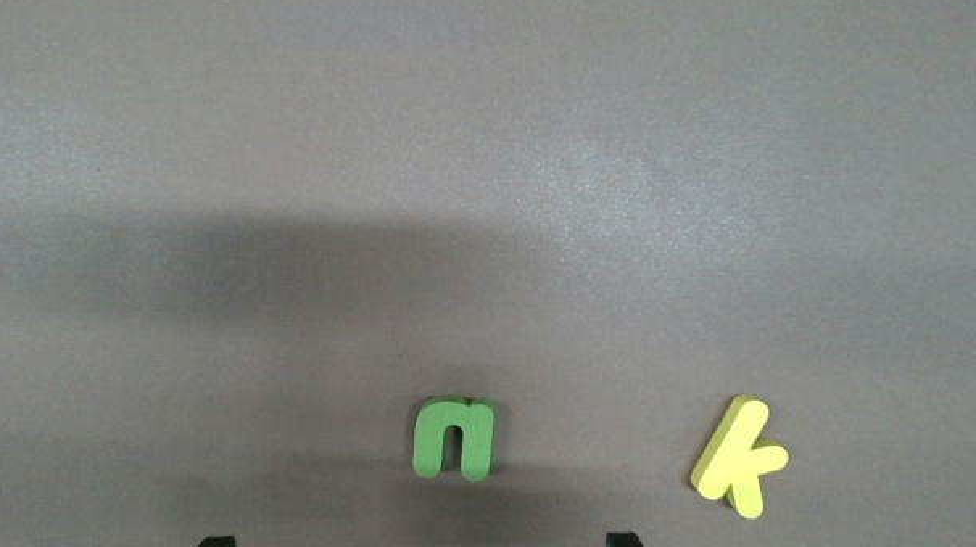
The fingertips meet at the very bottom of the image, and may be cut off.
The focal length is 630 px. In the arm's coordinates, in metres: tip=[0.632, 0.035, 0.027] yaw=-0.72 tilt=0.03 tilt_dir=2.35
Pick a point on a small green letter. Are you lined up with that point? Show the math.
Small green letter: pixel (440, 415)
Going straight down, the gripper lands at: (431, 495)
Error right in the image ≈ 0.004 m
Error up in the image ≈ 0.027 m
Image right, in the arm's axes = (cos(yaw), sin(yaw)) = (cos(-0.72), sin(-0.72)) = (0.752, -0.659)
Image up, in the arm's axes = (-sin(yaw), cos(yaw)) = (0.659, 0.752)
Move = error right × image right + error up × image up = 0.004 × (0.752, -0.659) + 0.027 × (0.659, 0.752) = (0.021, 0.018) m
New position = tip + move = (0.632, 0.035) + (0.021, 0.018) = (0.653, 0.053) m
Distance to move = √(0.021² + 0.018²) = 0.028 m
Lined up (within 0.02 m)? 0.028 ≥ 0.02, so no
